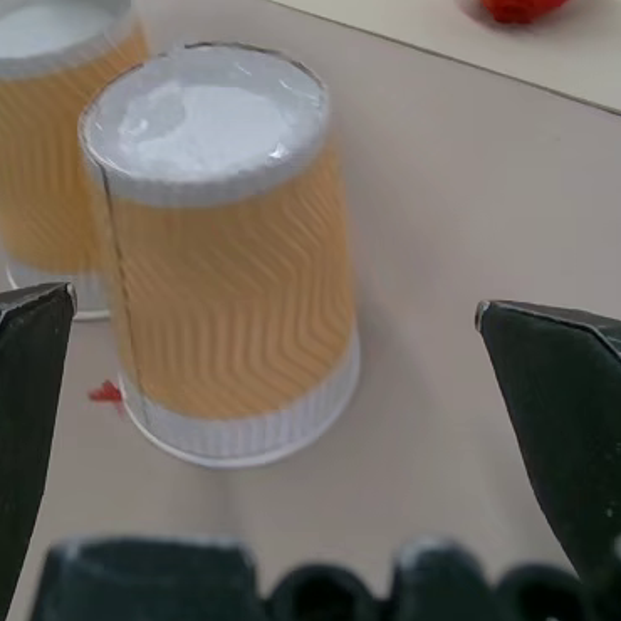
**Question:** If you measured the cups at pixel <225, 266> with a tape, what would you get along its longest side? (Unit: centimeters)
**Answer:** 11.0 centimeters

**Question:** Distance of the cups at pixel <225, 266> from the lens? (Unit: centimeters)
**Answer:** 14.2 centimeters

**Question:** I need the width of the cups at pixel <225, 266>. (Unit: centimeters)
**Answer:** 5.9 centimeters

